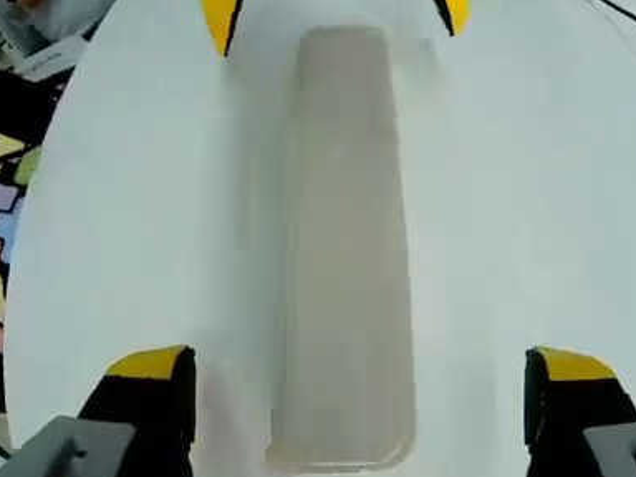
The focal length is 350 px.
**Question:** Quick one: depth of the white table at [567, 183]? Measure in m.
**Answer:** 0.198 metres

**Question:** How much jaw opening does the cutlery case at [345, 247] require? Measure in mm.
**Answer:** 59 millimetres

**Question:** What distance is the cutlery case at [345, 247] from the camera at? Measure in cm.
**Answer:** 16.9 centimetres

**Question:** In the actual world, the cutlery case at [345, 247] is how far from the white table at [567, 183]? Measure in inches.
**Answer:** 5.8 inches

